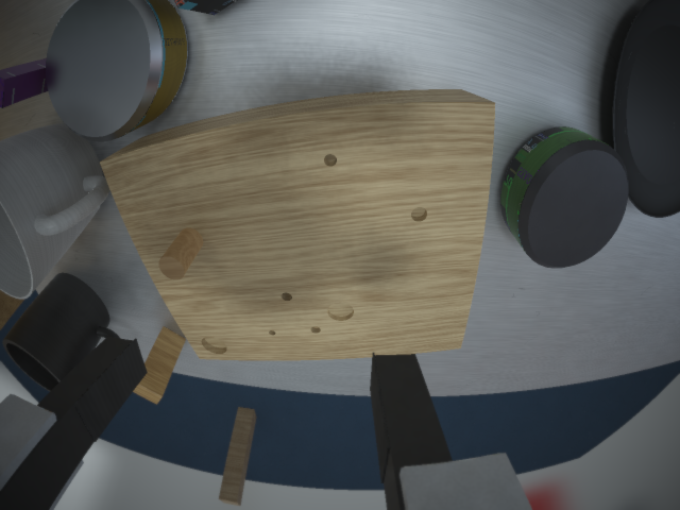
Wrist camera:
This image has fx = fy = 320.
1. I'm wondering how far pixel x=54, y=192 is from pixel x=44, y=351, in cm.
14.4
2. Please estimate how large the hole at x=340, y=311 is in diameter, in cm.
1.5
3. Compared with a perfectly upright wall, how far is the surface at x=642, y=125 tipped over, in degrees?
90
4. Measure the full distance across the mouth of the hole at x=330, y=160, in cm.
0.5
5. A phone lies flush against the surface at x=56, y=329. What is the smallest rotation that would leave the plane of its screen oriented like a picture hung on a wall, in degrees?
1
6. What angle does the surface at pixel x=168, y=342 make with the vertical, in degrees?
0
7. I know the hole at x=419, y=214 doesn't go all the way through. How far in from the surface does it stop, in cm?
0.4
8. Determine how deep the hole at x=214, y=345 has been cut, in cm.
0.6
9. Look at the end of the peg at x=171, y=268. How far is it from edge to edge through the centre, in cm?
1.4
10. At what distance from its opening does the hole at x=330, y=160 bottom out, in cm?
0.6
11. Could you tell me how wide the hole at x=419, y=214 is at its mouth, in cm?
0.8
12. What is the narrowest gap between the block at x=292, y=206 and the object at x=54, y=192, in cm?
1.1
